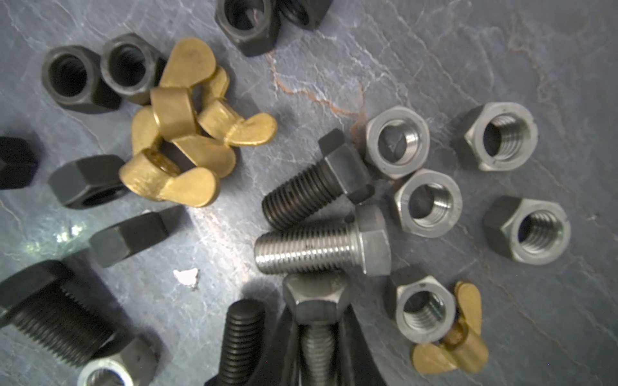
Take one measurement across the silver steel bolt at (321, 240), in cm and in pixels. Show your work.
Physical span ≈ 4.8 cm
Edge pixels: (256, 240), (388, 240)
Span in pixels = 388 - 256 = 132 px
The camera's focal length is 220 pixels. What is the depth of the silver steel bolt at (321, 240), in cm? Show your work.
Distance = focal length · physical span / span in pixels = 220 · 4.8 / 132 = 8.0 cm
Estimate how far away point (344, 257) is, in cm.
7.7
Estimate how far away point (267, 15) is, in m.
0.076
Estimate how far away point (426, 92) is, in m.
0.088
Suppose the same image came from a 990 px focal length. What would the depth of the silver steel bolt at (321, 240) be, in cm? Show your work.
Distance = focal length · physical span / span in pixels = 990 · 4.8 / 132 = 36.0 cm
